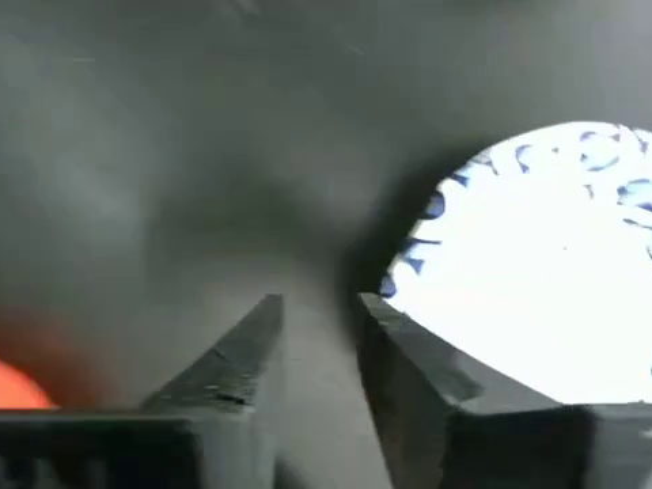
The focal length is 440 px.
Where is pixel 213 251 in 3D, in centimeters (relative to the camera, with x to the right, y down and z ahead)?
(-5.6, 0.4, 21.8)

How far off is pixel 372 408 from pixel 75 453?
6.9 cm

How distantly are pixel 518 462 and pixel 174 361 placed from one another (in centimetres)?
20.6

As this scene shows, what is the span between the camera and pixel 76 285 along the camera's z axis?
8.29 inches

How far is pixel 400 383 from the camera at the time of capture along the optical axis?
77 mm

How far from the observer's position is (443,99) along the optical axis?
0.738ft

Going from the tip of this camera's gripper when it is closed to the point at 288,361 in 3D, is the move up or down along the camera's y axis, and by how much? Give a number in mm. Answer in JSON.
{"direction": "down", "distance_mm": 43}

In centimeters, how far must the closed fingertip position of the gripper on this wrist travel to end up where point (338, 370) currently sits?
13.5

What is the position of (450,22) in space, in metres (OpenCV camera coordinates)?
(0.060, -0.108, 0.221)

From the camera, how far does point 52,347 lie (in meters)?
0.21

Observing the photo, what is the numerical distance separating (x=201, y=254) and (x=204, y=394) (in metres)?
0.17

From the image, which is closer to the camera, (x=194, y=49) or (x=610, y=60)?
(x=194, y=49)

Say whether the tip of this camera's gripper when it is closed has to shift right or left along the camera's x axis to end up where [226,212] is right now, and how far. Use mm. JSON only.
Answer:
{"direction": "left", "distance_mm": 51}

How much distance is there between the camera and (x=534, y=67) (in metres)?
0.23

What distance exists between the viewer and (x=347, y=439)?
242 mm

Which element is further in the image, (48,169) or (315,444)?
(315,444)

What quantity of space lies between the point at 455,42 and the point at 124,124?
0.17 meters

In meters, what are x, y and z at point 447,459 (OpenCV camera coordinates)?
(0.016, 0.029, 0.061)

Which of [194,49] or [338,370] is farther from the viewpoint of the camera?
[338,370]

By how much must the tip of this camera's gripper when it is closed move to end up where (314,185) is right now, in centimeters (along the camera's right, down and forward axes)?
(-0.7, -4.8, 11.2)

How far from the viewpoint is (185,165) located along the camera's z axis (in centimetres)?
21.1

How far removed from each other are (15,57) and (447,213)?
0.21 metres

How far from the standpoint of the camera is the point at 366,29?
0.706 feet

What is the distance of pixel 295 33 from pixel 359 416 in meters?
0.20

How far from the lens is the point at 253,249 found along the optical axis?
8.71 inches
